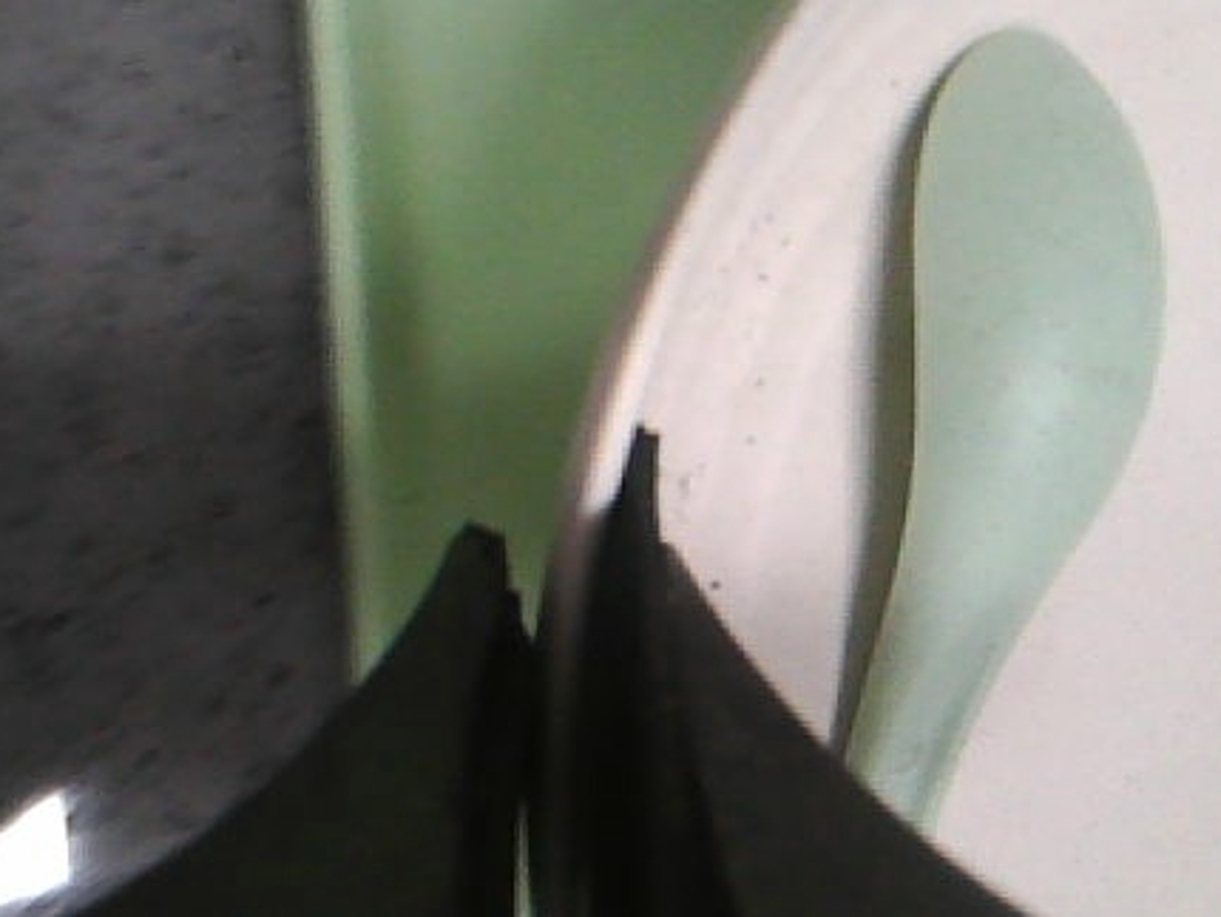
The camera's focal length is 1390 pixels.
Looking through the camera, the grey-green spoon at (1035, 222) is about 0.170 m away.
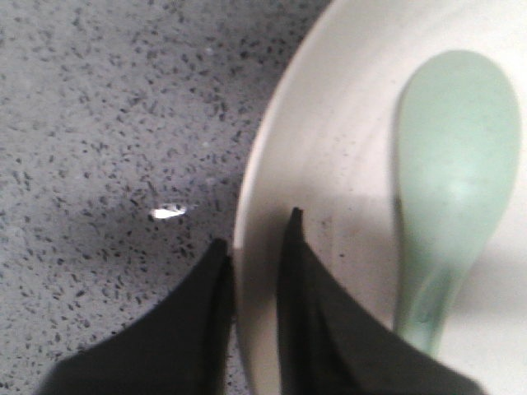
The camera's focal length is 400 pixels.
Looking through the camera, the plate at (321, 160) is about 0.129 m away.
